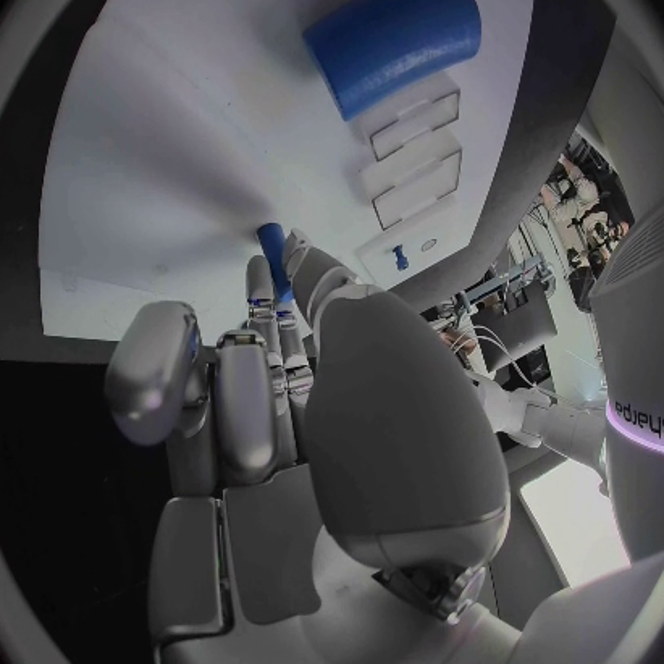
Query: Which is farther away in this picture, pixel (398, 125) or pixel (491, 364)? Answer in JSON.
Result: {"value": "pixel (491, 364)"}
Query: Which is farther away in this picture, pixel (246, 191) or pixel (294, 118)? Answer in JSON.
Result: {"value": "pixel (246, 191)"}
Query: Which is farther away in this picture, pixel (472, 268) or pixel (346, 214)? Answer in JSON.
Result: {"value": "pixel (472, 268)"}
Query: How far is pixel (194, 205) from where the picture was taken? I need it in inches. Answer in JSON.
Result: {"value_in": 3.9}
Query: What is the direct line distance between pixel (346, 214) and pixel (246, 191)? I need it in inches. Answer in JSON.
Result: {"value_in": 3.2}
